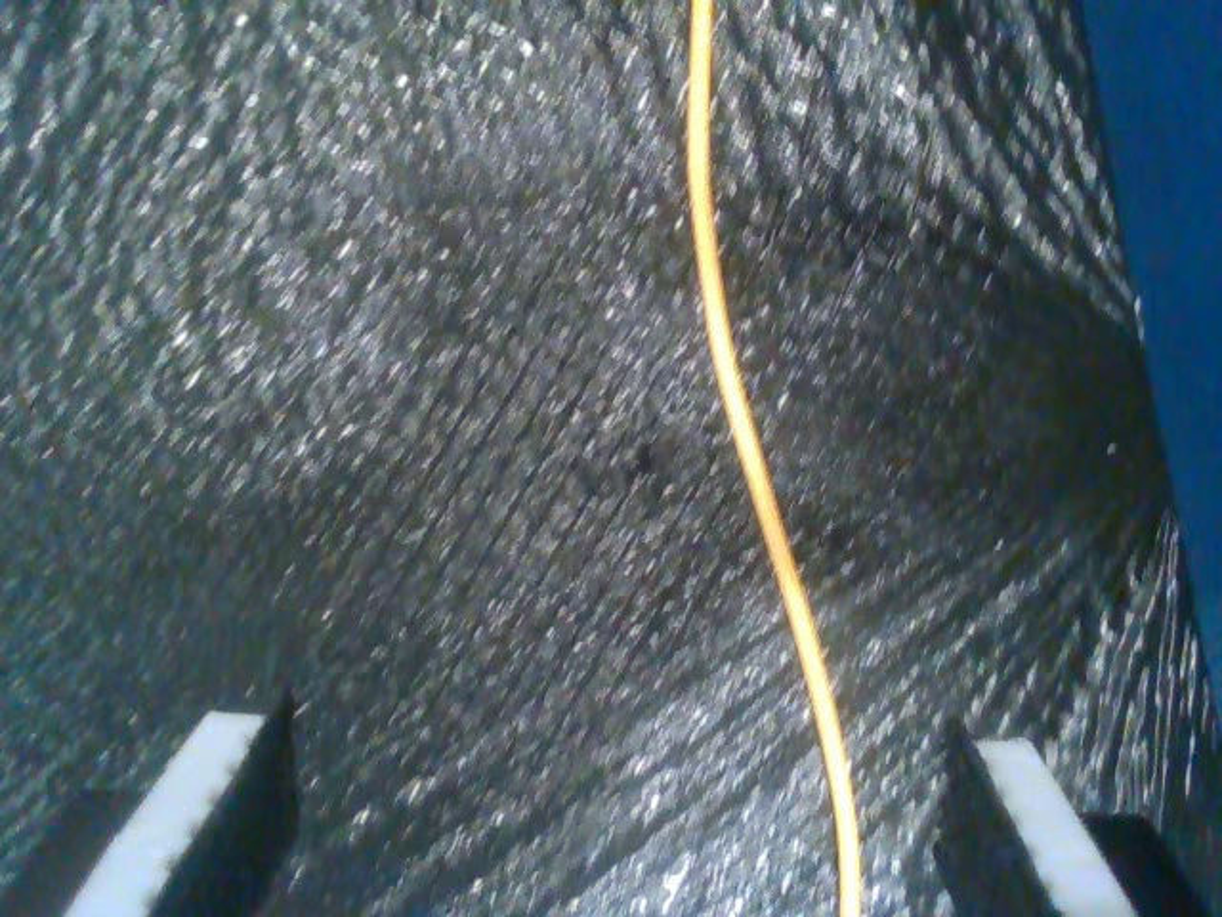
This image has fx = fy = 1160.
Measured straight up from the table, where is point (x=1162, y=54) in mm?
32 millimeters.

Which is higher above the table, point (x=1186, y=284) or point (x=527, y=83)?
Point (x=1186, y=284).

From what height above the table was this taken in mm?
347 millimeters.

